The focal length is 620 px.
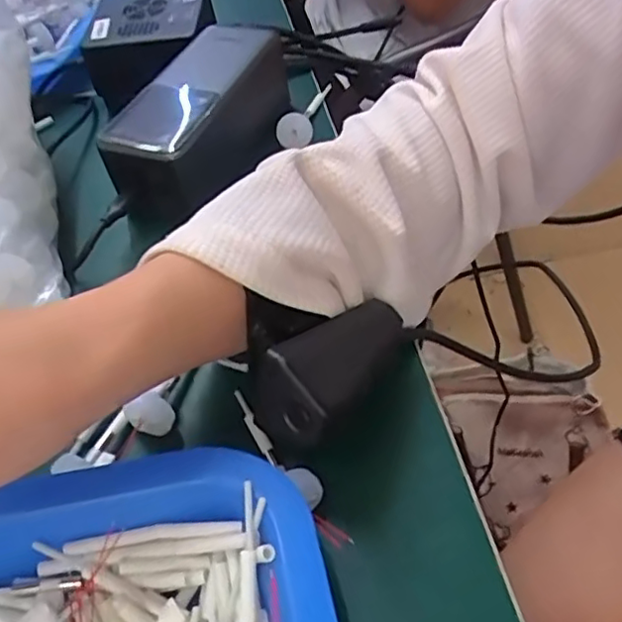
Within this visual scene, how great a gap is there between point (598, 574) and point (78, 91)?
1.578ft

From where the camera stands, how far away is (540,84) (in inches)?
10.20

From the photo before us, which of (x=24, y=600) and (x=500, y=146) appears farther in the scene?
(x=500, y=146)

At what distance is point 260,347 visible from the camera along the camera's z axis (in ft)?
0.74

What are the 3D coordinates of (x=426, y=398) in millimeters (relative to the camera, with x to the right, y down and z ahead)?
(49, 37, 262)

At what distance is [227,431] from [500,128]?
0.585 feet

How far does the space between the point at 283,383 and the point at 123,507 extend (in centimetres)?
7.1

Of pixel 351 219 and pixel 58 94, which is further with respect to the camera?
pixel 58 94

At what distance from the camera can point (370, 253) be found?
0.865 ft

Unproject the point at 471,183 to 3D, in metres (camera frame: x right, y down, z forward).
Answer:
(0.073, -0.057, 0.280)

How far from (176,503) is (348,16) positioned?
0.91m

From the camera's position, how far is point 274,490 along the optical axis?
212 mm

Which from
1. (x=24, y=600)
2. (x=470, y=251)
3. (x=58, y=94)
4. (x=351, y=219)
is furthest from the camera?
(x=58, y=94)

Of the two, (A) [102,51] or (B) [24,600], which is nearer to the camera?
(B) [24,600]

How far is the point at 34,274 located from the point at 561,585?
0.36 metres

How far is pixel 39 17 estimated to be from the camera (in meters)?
0.48

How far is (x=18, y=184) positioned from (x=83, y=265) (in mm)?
50

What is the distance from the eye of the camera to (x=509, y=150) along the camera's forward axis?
273mm

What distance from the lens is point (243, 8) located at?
78.8 centimetres

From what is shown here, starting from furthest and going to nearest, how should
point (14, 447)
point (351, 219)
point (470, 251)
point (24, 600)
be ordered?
point (470, 251) > point (351, 219) > point (24, 600) > point (14, 447)

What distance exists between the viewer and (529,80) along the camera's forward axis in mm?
261

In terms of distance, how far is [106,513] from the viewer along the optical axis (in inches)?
8.40

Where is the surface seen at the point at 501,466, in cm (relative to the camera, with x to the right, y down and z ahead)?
(26.4, 21.6, 86.0)
